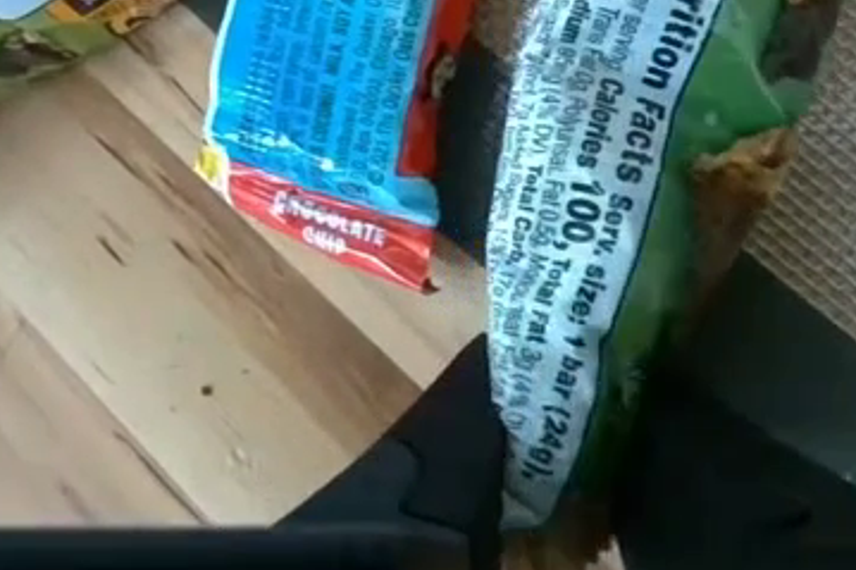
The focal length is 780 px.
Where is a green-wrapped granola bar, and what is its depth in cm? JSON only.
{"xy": [625, 168], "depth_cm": 7.8}
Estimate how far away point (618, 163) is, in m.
0.078
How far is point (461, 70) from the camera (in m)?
0.115
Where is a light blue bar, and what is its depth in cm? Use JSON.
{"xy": [356, 36], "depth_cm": 10.1}
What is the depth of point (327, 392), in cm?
12.3
